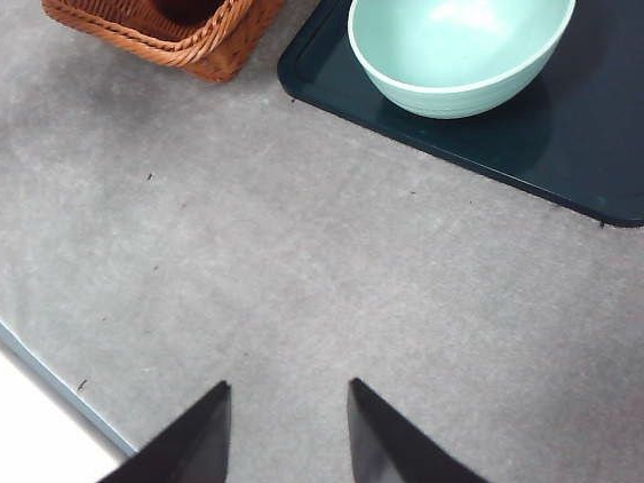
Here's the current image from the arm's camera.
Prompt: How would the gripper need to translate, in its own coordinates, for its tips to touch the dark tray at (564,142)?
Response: 15.9 cm to the right, 3.4 cm up, 20.0 cm forward

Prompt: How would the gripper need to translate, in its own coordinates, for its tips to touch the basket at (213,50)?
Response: 5.0 cm to the left, 8.6 cm up, 27.8 cm forward

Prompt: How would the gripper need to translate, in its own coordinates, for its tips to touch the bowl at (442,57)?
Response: 10.2 cm to the right, 8.1 cm up, 26.6 cm forward

